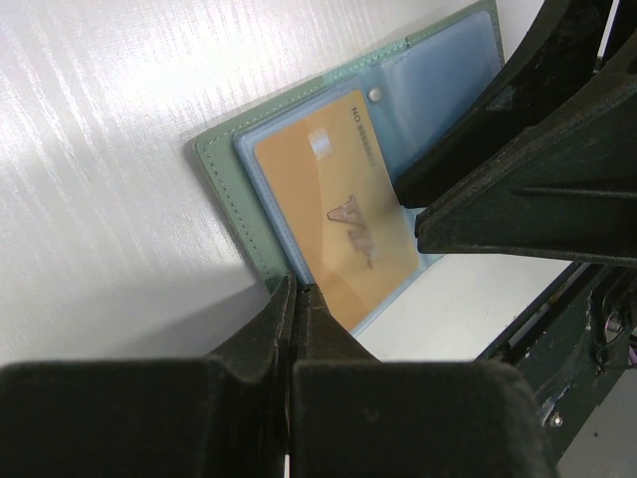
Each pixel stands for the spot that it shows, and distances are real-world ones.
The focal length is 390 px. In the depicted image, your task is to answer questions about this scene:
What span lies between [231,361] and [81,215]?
71 mm

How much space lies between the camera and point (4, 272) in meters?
0.10

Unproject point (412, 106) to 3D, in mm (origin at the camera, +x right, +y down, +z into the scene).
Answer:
(39, -59, 167)

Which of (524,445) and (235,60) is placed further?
(235,60)

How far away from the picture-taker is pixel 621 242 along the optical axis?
0.425 ft

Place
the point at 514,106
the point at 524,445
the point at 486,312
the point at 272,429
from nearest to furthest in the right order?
the point at 524,445 < the point at 272,429 < the point at 514,106 < the point at 486,312

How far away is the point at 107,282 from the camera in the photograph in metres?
0.12

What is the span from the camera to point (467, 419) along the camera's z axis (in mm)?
30

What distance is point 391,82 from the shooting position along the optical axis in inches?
6.29

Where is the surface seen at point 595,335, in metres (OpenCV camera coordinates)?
(0.235, 0.078, 0.330)

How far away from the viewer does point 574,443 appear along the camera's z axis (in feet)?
1.09

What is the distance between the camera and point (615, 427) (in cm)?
38.3

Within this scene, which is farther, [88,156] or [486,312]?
[486,312]

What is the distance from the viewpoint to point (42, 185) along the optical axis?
0.11 metres

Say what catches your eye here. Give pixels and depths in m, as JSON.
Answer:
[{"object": "open card holder", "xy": [217, 171], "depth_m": 0.129}, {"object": "golden-tan rectangular credit card", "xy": [333, 204], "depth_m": 0.151}]

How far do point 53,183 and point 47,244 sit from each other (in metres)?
0.02

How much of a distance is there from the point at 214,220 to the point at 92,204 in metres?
0.04

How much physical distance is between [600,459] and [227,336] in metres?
0.42
